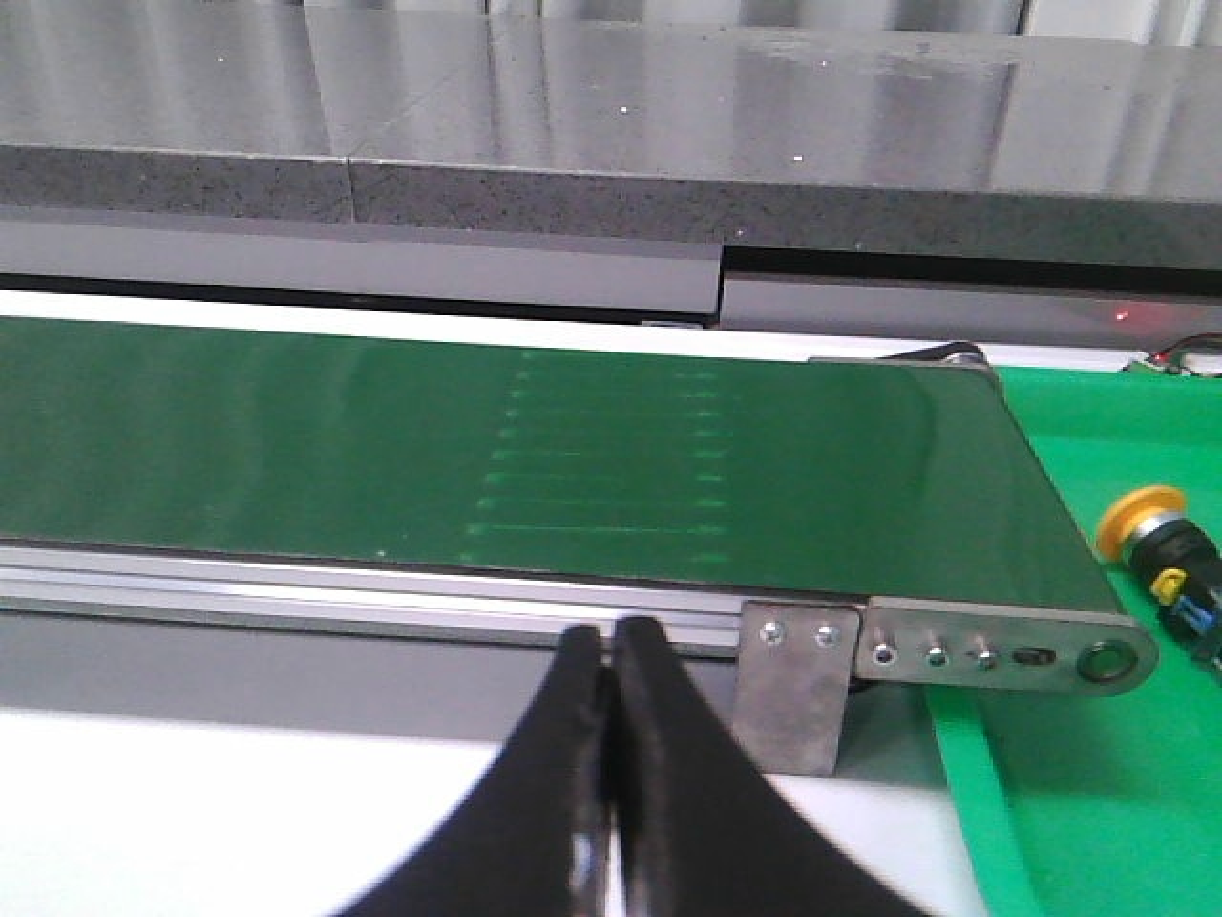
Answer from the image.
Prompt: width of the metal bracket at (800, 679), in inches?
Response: Width-wise, the metal bracket at (800, 679) comes in at 1.3in.

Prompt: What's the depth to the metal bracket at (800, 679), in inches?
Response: From the viewpoint of this photo, the metal bracket at (800, 679) is 11.0in away.

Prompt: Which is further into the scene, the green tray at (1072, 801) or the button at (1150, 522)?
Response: Measured from the camera, the farther of the green tray at (1072, 801) and the button at (1150, 522) is the button.

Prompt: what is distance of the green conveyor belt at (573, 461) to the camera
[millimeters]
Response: The green conveyor belt at (573, 461) appears at a camera distance of 326mm.

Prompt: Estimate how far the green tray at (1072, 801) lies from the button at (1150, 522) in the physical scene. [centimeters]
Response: The direct distance between the button at (1150, 522) and the green tray at (1072, 801) works out to 13.1cm.

